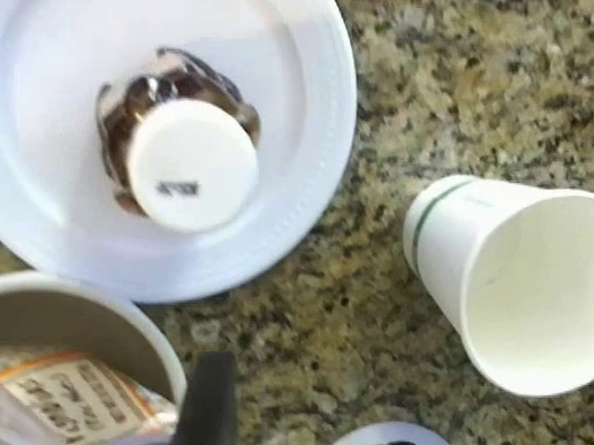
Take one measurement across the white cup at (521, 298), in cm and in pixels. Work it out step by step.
Real size ≈ 8.3 cm
Endpoints: (509, 392), (536, 187)
Apparent size = √((536 − 509)² + (392 − 187)²) = 207 px
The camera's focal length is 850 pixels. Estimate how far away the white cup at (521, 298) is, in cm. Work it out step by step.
Depth = focal length × real size ÷ apparent size = 850 × 8.3 ÷ 207 = 34.1 cm
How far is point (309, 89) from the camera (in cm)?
39.6
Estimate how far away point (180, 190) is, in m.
0.26
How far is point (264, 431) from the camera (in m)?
0.46
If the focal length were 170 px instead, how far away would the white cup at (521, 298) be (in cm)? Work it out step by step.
Depth = focal length × real size ÷ apparent size = 170 × 8.3 ÷ 207 = 6.8 cm
